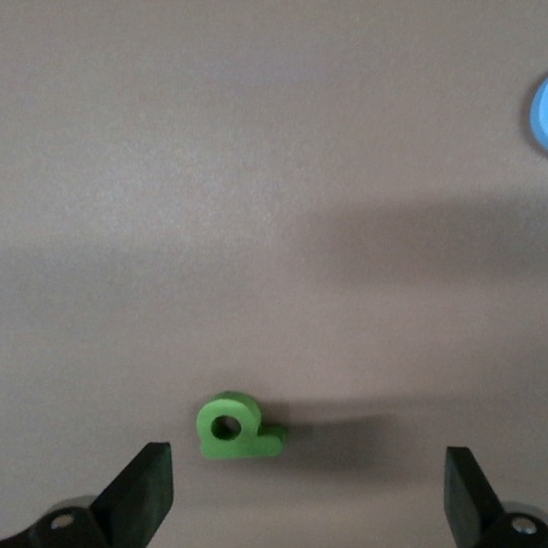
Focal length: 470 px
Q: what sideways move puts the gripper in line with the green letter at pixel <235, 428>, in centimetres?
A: 3.0 centimetres to the left
